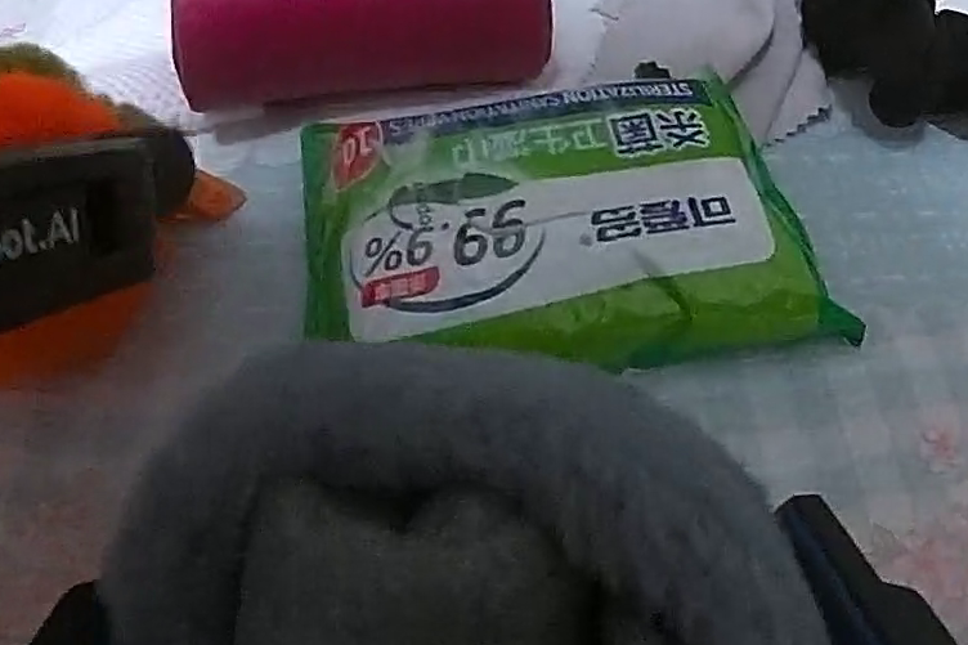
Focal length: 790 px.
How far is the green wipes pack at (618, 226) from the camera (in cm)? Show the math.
Actual span ≈ 10.6 cm
Edge pixels: (308, 265), (791, 205)
Span in the image = √((791 − 308)² + (265 − 205)²) = 487 px
Depth = focal length × actual span / span in the image = 790 × 10.6 / 487 = 17.2 cm
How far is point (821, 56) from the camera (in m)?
0.20
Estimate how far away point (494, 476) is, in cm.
8.7
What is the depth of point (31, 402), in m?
0.16
